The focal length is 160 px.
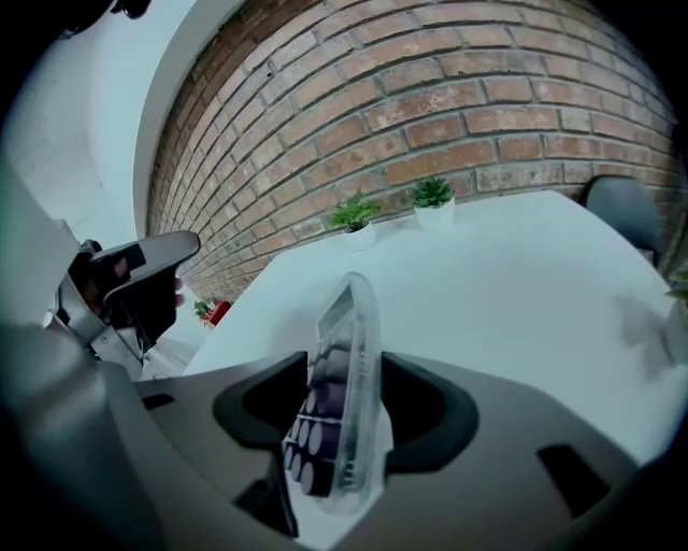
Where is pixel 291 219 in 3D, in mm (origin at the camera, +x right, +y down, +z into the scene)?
(-150, -156, 437)

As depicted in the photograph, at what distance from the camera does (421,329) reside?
0.141 meters

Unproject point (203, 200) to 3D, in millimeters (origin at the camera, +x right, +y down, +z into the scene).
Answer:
(-551, -287, 485)

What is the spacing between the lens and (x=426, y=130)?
0.726 feet

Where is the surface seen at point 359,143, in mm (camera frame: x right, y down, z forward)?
(29, -259, 272)

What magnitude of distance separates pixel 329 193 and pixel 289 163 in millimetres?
123

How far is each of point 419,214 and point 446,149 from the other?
15.4 cm

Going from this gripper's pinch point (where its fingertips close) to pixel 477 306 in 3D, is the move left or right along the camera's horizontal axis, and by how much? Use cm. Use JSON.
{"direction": "right", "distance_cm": 13.3}

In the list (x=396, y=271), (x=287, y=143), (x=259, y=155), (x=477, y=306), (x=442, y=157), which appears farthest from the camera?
(x=259, y=155)

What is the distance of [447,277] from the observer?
0.171 metres

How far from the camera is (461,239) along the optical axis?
0.205 meters

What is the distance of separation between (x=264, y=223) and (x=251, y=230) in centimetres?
8.5

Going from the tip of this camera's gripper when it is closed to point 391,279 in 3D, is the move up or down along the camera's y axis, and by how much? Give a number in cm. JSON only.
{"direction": "up", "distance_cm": 4.6}

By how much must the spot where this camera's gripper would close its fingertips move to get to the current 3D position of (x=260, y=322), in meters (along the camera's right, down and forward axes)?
(-0.143, 0.033, 0.158)

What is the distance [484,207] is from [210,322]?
1.552m

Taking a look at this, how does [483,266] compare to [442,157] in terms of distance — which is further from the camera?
[442,157]

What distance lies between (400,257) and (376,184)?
185mm

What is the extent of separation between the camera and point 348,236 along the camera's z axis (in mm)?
283

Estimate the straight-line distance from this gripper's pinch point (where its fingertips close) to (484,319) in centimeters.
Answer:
13.2

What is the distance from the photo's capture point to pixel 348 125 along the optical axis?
0.252 m

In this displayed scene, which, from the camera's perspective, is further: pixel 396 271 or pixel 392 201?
pixel 392 201

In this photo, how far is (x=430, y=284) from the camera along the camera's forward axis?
17.5 cm

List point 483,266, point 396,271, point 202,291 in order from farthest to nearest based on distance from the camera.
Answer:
1. point 202,291
2. point 396,271
3. point 483,266

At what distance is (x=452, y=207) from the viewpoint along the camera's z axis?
0.709ft

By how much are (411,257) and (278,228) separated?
40.7 centimetres

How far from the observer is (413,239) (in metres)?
0.260

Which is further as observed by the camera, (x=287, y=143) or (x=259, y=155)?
(x=259, y=155)
